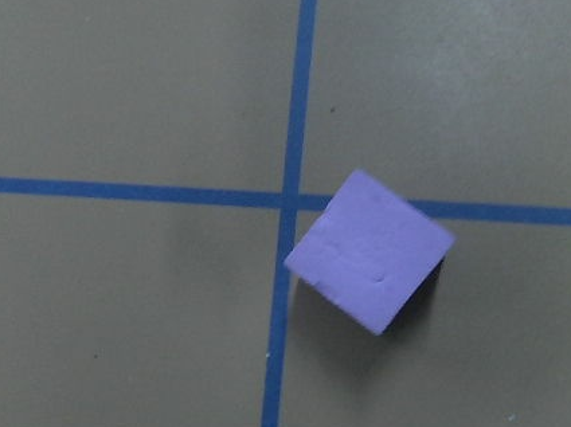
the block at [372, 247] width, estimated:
5.7 centimetres
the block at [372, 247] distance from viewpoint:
29.3 centimetres
